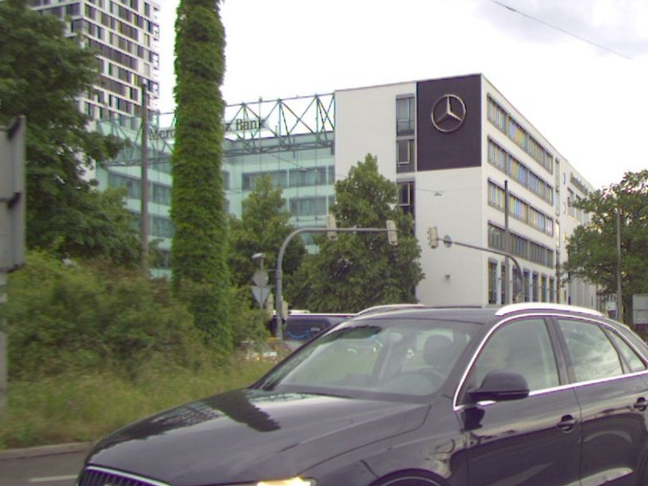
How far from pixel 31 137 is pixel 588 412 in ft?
83.2

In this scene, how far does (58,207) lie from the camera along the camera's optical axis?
31508 mm

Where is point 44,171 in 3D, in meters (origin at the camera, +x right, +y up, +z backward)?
(-8.51, 2.09, -27.16)

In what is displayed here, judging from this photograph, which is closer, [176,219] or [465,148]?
[176,219]

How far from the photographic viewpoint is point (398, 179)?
7015 cm

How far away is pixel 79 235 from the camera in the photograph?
92.5 feet

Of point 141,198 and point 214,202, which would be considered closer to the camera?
point 214,202

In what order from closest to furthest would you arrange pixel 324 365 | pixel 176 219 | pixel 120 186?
pixel 324 365, pixel 176 219, pixel 120 186

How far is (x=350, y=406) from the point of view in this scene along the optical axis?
4.01m

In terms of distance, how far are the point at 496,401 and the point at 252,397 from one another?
131 centimetres

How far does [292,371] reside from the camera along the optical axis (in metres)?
5.16

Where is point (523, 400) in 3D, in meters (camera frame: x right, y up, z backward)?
(1.06, -0.79, -4.24)

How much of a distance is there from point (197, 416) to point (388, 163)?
221 ft

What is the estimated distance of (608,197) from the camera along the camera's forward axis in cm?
6607

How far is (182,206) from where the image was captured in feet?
61.0

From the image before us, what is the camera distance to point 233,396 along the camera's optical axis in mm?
4581

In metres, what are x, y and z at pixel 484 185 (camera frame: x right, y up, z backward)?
(13.23, 4.55, -67.45)

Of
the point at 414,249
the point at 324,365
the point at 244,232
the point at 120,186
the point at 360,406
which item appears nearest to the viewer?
the point at 360,406

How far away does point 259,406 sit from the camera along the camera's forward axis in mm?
4150

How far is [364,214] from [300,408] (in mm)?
57098

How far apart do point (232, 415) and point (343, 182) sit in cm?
5817

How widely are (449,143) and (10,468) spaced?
6138cm

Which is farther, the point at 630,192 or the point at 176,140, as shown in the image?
the point at 630,192
